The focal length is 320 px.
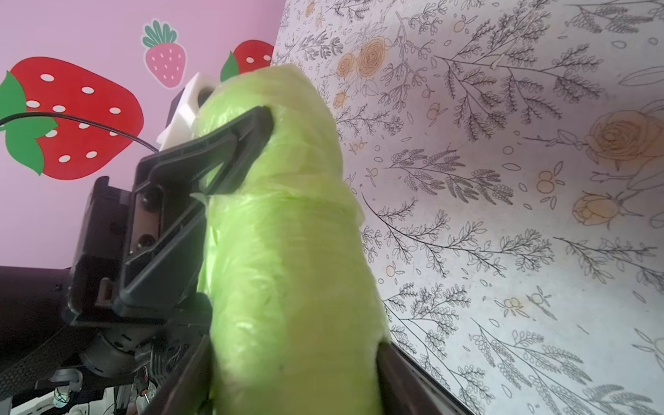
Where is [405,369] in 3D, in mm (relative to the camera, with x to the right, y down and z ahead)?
(18, 38, 88)

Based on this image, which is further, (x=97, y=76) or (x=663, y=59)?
(x=97, y=76)

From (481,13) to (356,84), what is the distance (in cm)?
13.2

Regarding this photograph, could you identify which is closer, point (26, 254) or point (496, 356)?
point (496, 356)

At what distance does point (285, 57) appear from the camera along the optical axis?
0.49m

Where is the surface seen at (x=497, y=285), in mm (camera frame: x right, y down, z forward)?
(107, 47, 234)

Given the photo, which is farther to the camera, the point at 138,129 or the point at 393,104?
the point at 138,129

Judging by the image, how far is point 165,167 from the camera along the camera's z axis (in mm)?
125

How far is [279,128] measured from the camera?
10.6cm

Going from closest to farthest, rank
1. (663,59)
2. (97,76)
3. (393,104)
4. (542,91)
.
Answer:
(663,59) < (542,91) < (393,104) < (97,76)

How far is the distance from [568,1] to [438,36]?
0.297ft

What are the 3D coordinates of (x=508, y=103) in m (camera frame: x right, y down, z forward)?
(0.121, -0.070, 0.240)

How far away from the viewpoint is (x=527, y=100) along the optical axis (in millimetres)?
232

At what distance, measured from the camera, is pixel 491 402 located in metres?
0.23

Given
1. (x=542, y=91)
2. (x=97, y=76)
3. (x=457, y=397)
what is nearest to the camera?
(x=542, y=91)

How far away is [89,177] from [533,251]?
569 mm

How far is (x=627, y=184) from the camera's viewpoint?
19.4 centimetres

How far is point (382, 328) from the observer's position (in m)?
0.09

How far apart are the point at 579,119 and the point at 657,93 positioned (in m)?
0.03

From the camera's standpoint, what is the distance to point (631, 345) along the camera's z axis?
0.19 m

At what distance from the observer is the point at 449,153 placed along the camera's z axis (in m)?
0.27

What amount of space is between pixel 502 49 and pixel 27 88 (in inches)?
22.31

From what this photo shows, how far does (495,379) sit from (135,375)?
23.3cm
